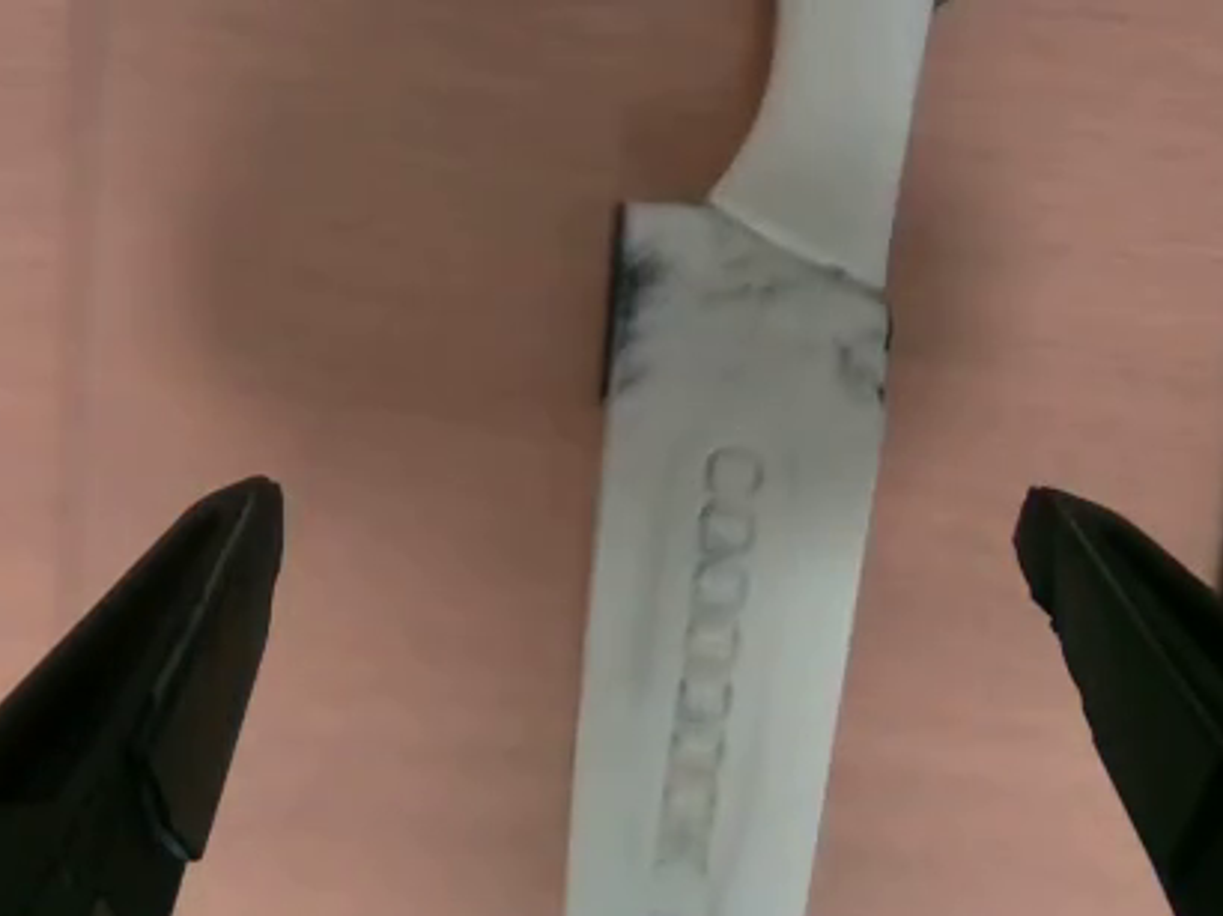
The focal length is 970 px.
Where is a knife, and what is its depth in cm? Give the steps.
Location: (747, 356)
Endpoints: (599, 507), (863, 538)
Size in pixels = sqrt((863 - 599)^2 + (538 - 507)^2) = 266 px
Physical size ≈ 5.0 cm
Depth = focal length * physical size / size in pixels = 970 * 5.0 / 266 = 18.2 cm
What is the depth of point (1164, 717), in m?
0.098
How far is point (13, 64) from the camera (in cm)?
18.1
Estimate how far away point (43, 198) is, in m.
0.183
